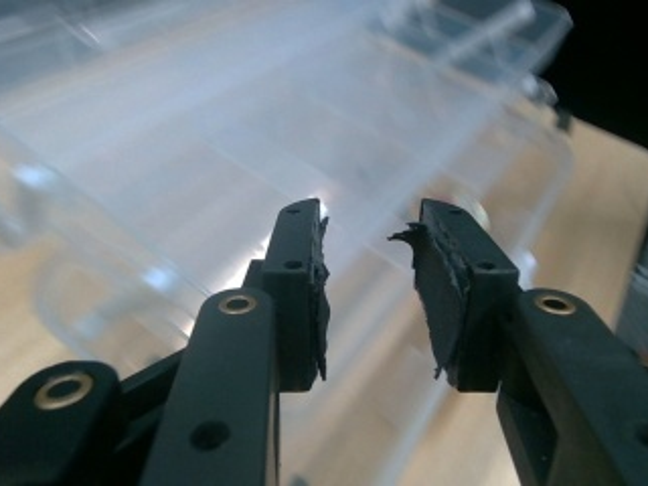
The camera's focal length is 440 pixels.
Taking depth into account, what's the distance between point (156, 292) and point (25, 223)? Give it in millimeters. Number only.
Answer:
133
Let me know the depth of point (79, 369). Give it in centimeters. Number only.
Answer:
6.2
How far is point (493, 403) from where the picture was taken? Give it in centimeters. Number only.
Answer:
29.3
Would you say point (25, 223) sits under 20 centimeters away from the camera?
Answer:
no
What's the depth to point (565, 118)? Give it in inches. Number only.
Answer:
20.6
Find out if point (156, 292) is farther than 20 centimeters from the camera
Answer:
yes
